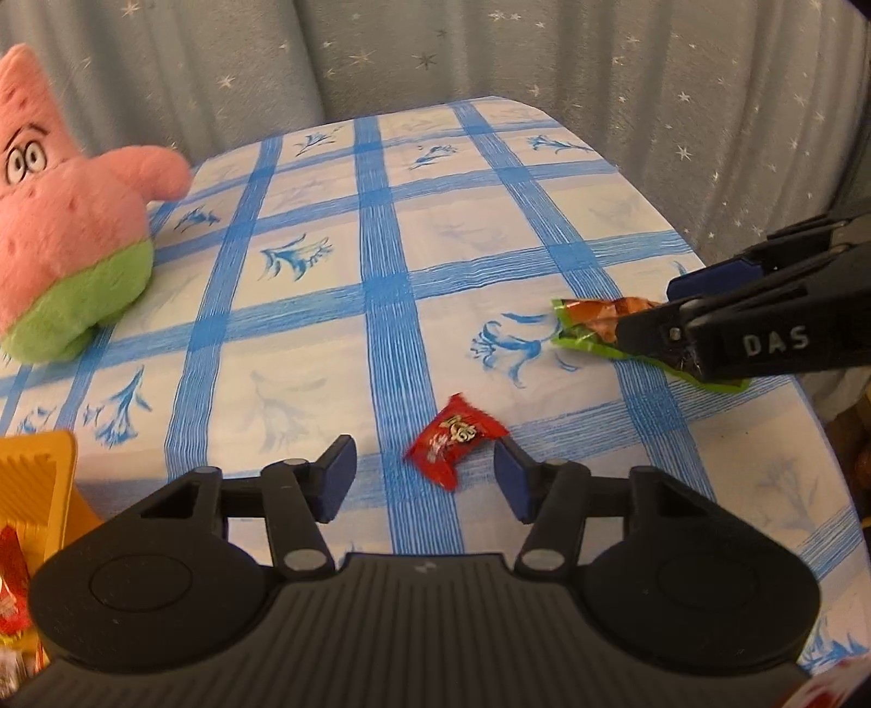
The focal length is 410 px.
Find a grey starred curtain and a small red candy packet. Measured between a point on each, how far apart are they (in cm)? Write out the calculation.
Grey starred curtain: pixel (490, 49), depth: about 42.2 cm
Small red candy packet: pixel (454, 435), depth: about 16.0 cm
Difference in the image plane: about 42.8 cm
Depth difference = 42.2 - 16.0 = 26.2 cm
Total distance = sqrt(difference in the image plane^2 + depth difference^2) = sqrt(42.8^2 + 26.2^2) = 50.2 cm
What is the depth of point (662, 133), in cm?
56.6
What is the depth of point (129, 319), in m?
0.249
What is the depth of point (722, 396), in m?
0.167
